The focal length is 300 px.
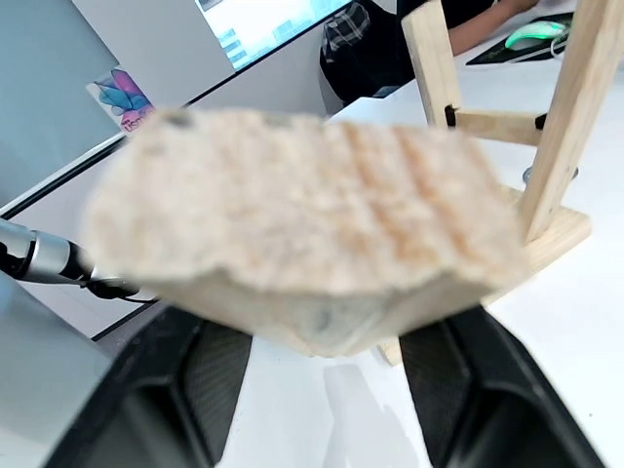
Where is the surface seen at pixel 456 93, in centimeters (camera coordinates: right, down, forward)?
(12.7, -14.1, 26.9)

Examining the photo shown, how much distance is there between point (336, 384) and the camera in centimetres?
30.4

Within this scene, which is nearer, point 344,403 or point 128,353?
point 128,353

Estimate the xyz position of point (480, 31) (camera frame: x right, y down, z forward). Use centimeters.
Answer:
(46.0, -60.9, 82.8)

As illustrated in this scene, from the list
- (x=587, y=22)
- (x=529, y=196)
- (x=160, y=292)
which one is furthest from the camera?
(x=529, y=196)

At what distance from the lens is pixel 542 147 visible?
20.6cm

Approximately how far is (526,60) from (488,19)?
0.881 ft

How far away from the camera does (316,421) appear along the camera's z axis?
28.6 cm

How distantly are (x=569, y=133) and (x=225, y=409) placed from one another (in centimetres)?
24.3

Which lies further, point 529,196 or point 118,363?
point 529,196

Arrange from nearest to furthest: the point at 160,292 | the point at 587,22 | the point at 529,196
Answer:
the point at 160,292 < the point at 587,22 < the point at 529,196

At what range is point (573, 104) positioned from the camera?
17.1 cm

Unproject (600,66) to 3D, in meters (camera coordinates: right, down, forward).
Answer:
(0.156, -0.100, 0.157)

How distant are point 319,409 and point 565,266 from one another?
0.277m

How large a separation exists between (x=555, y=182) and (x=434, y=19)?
16.1cm

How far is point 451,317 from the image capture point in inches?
2.57

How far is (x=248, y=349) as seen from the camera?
0.090 meters

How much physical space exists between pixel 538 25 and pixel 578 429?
3.142 feet

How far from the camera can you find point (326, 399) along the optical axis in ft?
0.975

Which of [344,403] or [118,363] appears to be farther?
[344,403]

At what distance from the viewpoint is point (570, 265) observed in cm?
28.4

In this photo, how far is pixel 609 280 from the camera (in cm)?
25.9

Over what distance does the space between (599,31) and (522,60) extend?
68.0 cm
